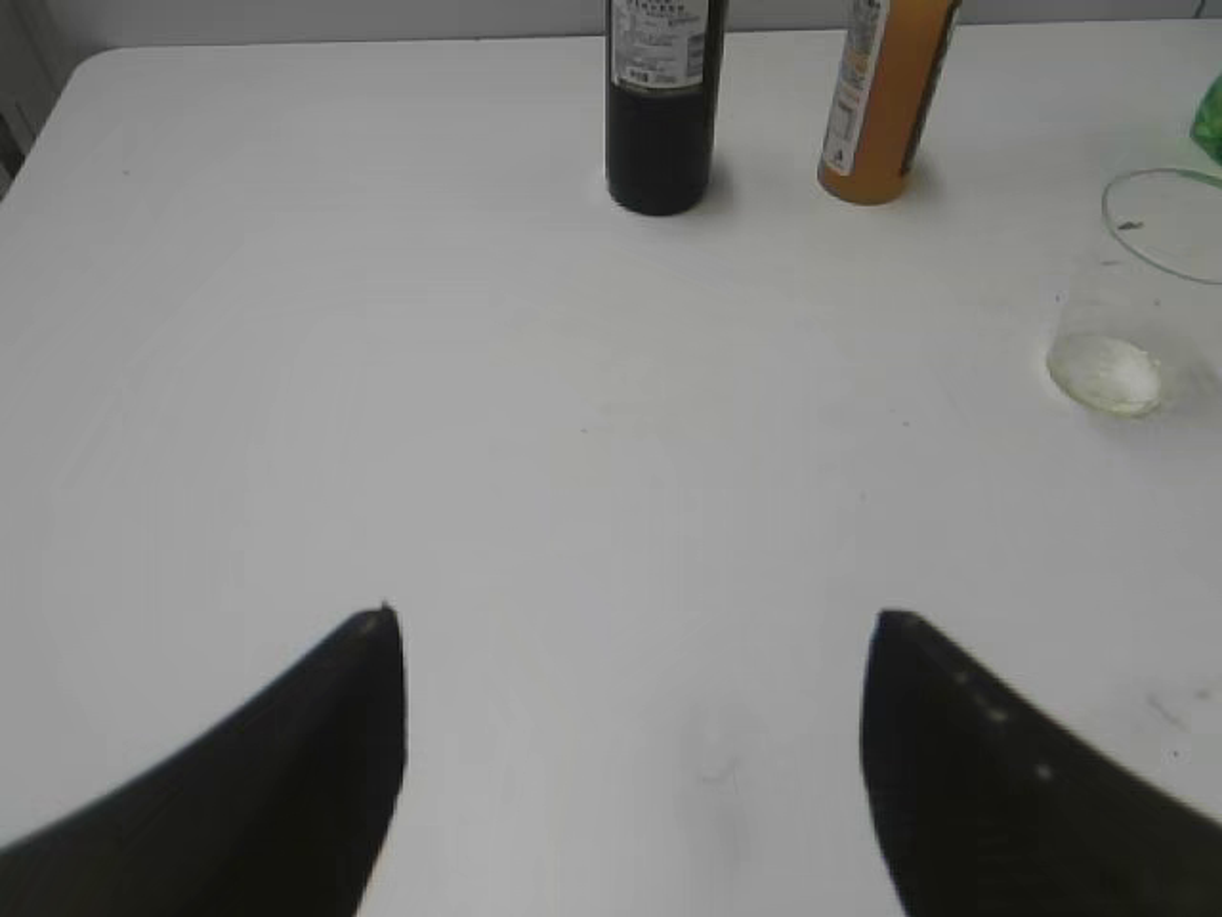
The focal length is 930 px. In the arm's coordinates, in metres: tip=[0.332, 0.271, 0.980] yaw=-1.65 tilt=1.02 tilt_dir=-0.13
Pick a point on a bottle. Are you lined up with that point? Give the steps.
Bottle: pixel (898, 42)
Going straight down, the gripper lands: below the image
Error right in the image ≈ 0.139 m
Error up in the image ≈ 0.380 m
Image right, in the arm's axes = (cos(yaw), sin(yaw)) = (cos(-1.65), sin(-1.65)) = (-0.079, -0.997)
Image up, in the arm's axes = (-sin(yaw), cos(yaw)) = (0.997, -0.079)
Move = error right × image right + error up × image up = 0.139 × (-0.079, -0.997) + 0.380 × (0.997, -0.079) = (0.368, -0.169) m
Target = tip + move = (0.332, 0.271) + (0.368, -0.169) = (0.700, 0.102) m
Length of the move = √(0.368² + (-0.169)²) = 0.405 m
Lined up (within 0.02 m)? 0.405 ≥ 0.02, so no
